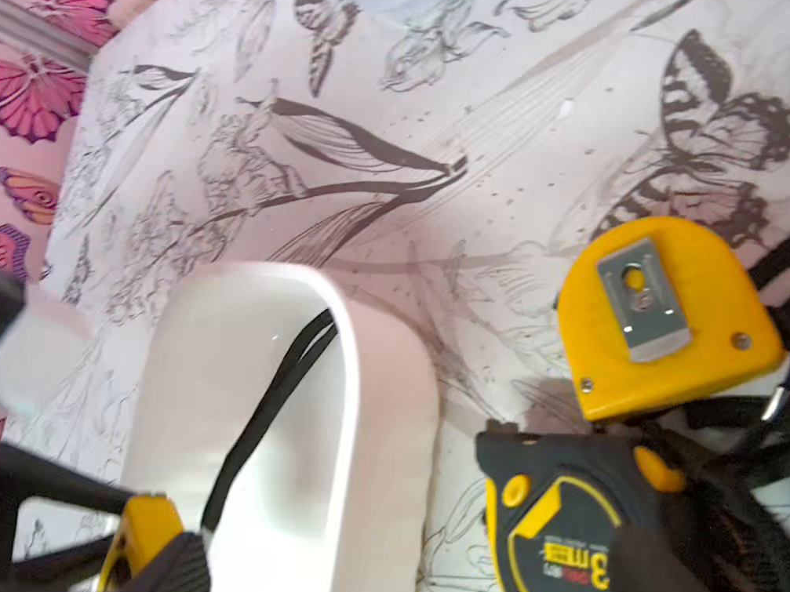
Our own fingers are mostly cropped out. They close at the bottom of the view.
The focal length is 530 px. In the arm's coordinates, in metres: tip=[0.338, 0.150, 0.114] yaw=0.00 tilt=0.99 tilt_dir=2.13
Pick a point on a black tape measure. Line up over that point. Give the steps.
Black tape measure: pixel (570, 484)
Spot straight below the gripper: (581, 523)
Offset right in the image ≈ -0.003 m
Offset up in the image ≈ 0.010 m
Image right, in the arm's axes = (cos(yaw), sin(yaw)) = (cos(0.00), sin(0.00)) = (1.000, 0.000)
Image up, in the arm's axes = (-sin(yaw), cos(yaw)) = (0.000, 1.000)
Move = offset right × image right + offset up × image up = -0.003 × (1.000, 0.000) + 0.010 × (0.000, 1.000) = (-0.003, 0.010) m
Goal = tip + move = (0.338, 0.150) + (-0.003, 0.010) = (0.335, 0.160) m
Length of the move = √((-0.003)² + 0.010²) = 0.010 m
Lined up already (within 0.02 m)? 0.010 < 0.02, so yes
